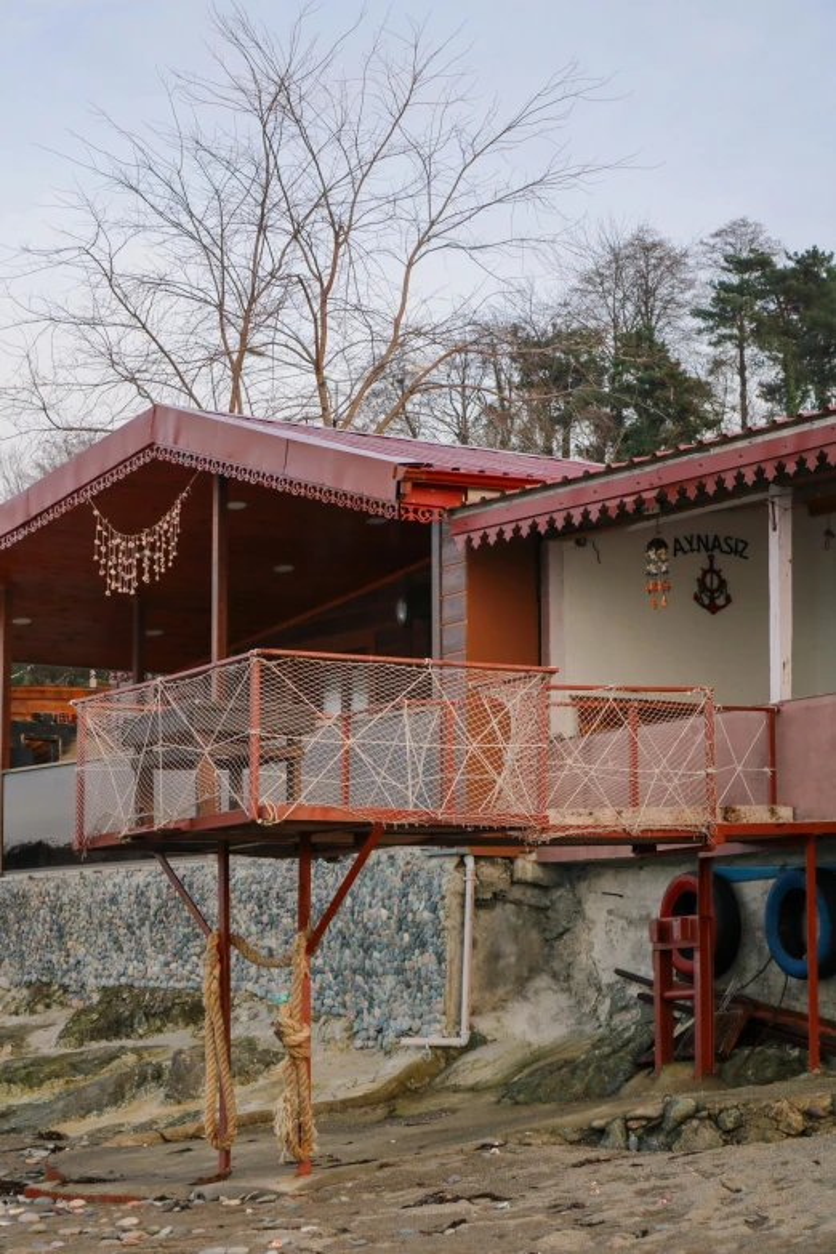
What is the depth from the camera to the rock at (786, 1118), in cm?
1046.1
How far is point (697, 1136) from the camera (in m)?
10.562
